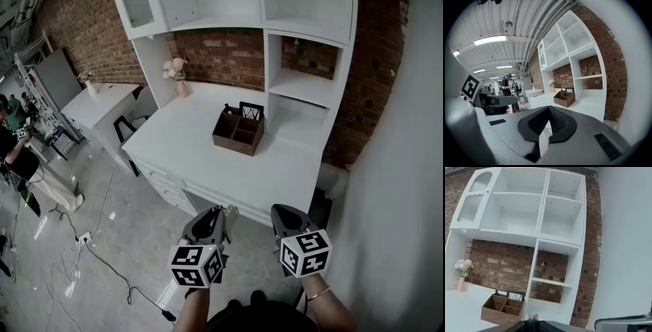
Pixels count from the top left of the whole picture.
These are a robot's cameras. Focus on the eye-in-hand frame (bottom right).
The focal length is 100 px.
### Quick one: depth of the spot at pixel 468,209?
Estimated at 25.9 inches.

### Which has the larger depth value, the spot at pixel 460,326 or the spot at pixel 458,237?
It would be the spot at pixel 458,237.

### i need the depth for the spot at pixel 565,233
About 37.4 inches.

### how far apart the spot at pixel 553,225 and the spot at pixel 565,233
~5.2 inches

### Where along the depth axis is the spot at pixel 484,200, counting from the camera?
Maybe 26.1 inches.

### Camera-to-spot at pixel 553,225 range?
I'd say 37.7 inches.

